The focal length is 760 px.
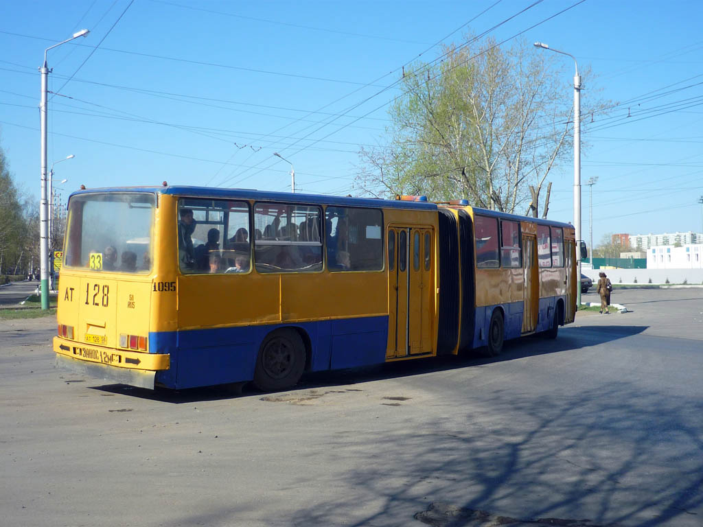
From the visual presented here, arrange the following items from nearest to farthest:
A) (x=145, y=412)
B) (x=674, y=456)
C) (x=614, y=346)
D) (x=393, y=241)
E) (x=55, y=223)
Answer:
(x=674, y=456) < (x=145, y=412) < (x=393, y=241) < (x=614, y=346) < (x=55, y=223)

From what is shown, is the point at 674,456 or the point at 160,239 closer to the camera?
the point at 674,456

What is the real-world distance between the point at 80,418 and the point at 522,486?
5184 millimetres

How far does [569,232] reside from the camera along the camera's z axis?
72.8 ft

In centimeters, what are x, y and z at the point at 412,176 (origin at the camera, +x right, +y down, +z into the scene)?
(329, -469, 4094)

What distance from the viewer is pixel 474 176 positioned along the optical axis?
40812 mm

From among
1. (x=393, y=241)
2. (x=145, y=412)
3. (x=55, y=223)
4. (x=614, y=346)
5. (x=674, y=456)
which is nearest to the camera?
(x=674, y=456)

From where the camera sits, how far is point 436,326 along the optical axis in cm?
1372

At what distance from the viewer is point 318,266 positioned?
1153cm

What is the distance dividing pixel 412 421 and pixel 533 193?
33.1 meters

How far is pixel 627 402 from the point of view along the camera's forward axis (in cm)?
1047

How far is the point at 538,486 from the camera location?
6.32 meters

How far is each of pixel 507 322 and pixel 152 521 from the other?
12538 mm

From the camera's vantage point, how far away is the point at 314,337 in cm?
1141

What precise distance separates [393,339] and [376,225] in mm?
1954

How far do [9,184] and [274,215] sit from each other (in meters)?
70.8

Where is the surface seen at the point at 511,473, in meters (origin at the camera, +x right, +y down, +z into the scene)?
(1.40, 1.84, 6.70)

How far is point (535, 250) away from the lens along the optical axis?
62.0 feet

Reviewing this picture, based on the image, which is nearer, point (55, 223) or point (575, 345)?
point (575, 345)

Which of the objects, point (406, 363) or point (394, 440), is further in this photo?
point (406, 363)

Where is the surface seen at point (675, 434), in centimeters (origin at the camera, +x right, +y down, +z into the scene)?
(361, 190, 850)

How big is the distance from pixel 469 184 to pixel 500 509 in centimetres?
3555

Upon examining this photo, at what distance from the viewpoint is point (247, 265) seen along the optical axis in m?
10.5
